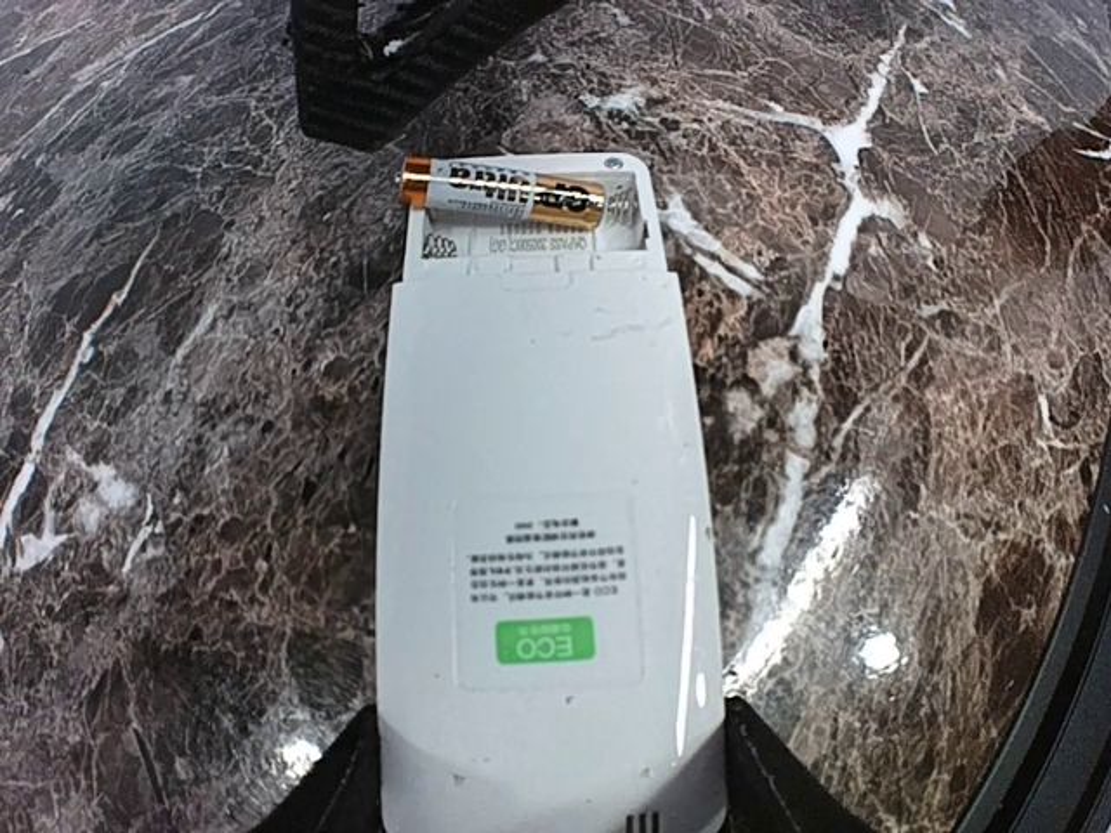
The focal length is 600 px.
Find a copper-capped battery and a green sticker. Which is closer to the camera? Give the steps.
Copper-capped battery: at (460, 186), depth ≈ 11.3 cm
Green sticker: at (542, 641), depth ≈ 8.6 cm
Depths: 8.6 < 11.3
Closer to the camera: green sticker
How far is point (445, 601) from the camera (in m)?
0.088
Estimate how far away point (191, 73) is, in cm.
15.8
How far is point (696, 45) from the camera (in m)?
0.158
